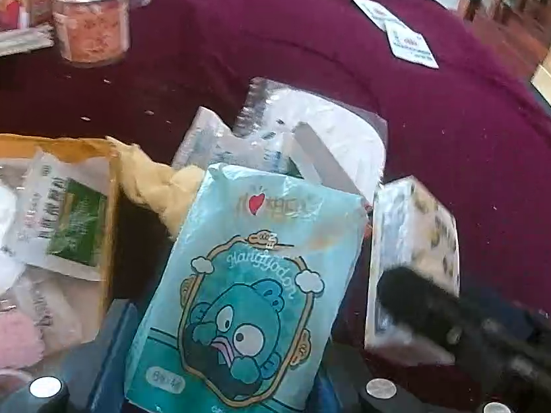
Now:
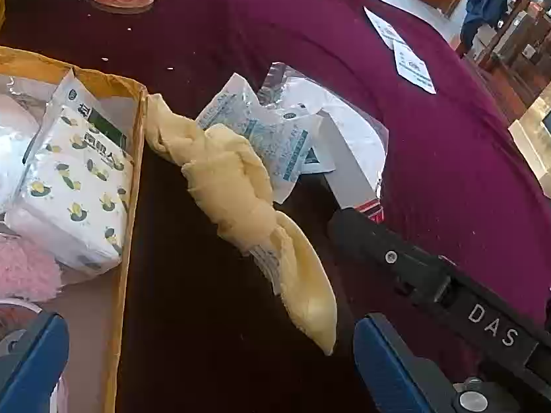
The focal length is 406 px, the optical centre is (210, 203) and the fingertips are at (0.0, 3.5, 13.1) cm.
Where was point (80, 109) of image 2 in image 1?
[53, 182]
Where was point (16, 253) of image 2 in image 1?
[4, 327]
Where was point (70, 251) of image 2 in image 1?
[51, 317]
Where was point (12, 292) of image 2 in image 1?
[3, 363]
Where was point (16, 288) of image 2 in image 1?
[5, 358]
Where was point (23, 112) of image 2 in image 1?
[6, 193]
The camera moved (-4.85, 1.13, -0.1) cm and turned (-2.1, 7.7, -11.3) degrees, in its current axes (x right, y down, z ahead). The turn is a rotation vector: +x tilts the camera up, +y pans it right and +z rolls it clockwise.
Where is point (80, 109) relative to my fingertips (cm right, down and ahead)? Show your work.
In image 1: (53, 182)
Lens distortion: small
With the camera's turn undone = (53, 182) rotated by (2.1, -7.7, 11.3) degrees = (-5, 127)
Parallax in x = -5 - 80 = -85 px
Pixels from centre = -5 - 210 = -215 px
Depth = (focal length · move right - pixels from centre · move ahead) / parallax = (406 · (-4.85) - (-215) · (-0.1)) / (-85) = (-1969.1 - 21.5) / (-85) = -1990.6 / (-85) = 23.4 cm
Right of the camera ≈ -7.9 cm
Down from the camera ≈ -5.7 cm
Offset = (right, down, depth) - fingertips = (-7.9, -5.7, 23.4) - (0.0, 3.5, 13.1) = (-7.9, -9.2, 10.3) cm
Would the fingertips close on that exact spot? no
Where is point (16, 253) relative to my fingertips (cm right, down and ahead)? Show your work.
In image 1: (4, 327)
Lens distortion: too large to triangulate
Estimated depth ≈ 14.6 cm
Right of the camera ≈ -7.6 cm
Down from the camera ≈ 2.0 cm
Offset = (right, down, depth) - fingertips = (-7.6, 2.0, 14.6) - (0.0, 3.5, 13.1) = (-7.6, -1.5, 1.5) cm
Would the fingertips close on that exact spot? no
